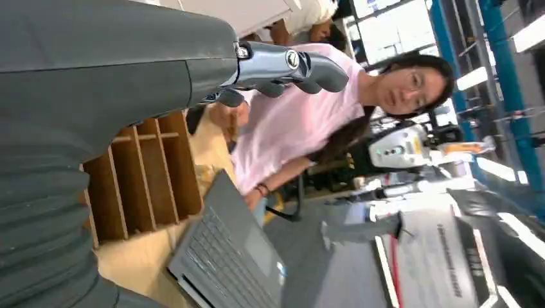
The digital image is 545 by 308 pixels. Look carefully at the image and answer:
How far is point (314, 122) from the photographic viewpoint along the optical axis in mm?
947

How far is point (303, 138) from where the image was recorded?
0.963 metres

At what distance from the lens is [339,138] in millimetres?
996

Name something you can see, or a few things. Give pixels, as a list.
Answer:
- rack (148, 179)
